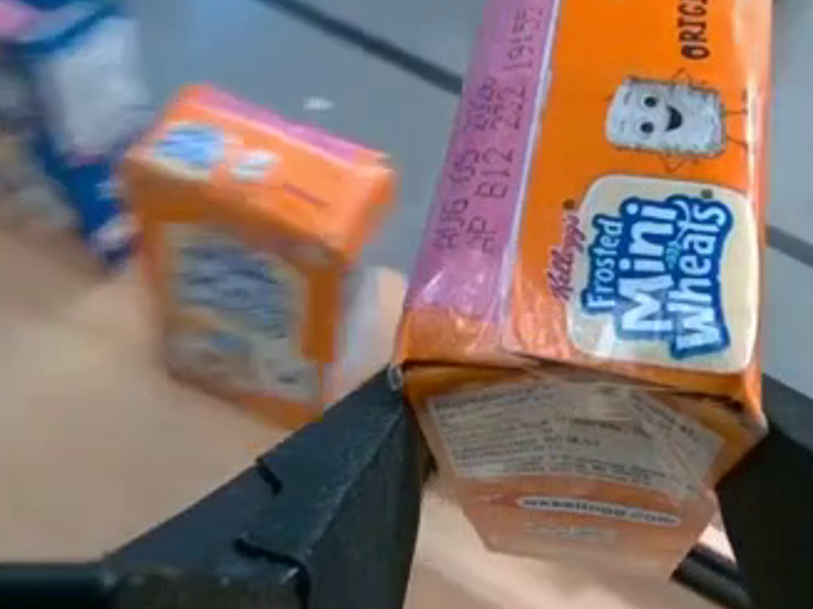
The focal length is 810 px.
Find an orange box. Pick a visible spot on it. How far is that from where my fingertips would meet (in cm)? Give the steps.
Where the fingertips would meet: pixel (575, 391), depth ≈ 10.9 cm
Orange box: pixel (578, 326), depth ≈ 8.7 cm
Ahead = object depth - fingertip depth = 8.7 - 10.9 = -2.2 cm
Right of the fingertips ≈ -0.2 cm
Down from the fingertips ≈ -1.1 cm
Distance = √(ahead² + right² + down²) = √((-2.2)² + (-0.2)² + (-1.1)²) = 2.5 cm
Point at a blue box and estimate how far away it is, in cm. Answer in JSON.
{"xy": [16, 31], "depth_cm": 25.6}
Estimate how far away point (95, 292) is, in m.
0.342
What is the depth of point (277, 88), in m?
1.940
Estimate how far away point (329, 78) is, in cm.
200.0
